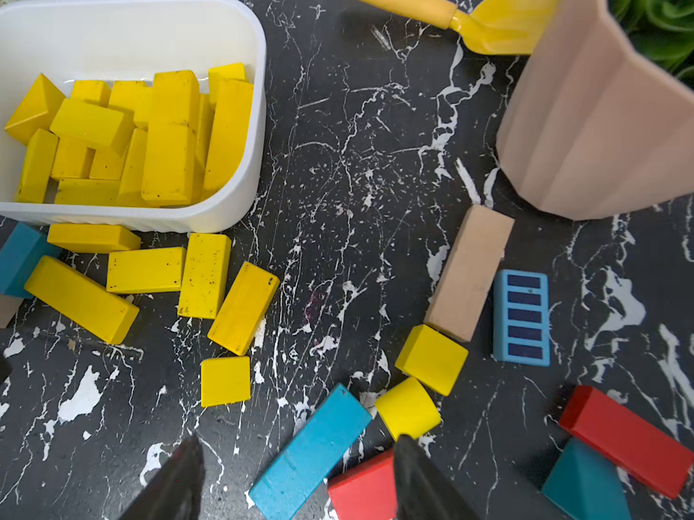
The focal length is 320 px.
The short yellow block near (72, 293), relative to the gripper: left side or right side?
=> left
does the yellow scoop near (505, 25) fall within 20 inches of gripper tips
(Y/N)
=> Y
left shift needed to align gripper with the white plastic tub near (113, 37)? (Y/N)
=> Y
Can you tell me the distance from the gripper's fingers to the yellow bar near (209, 248), in inches?
=> 7.1 inches
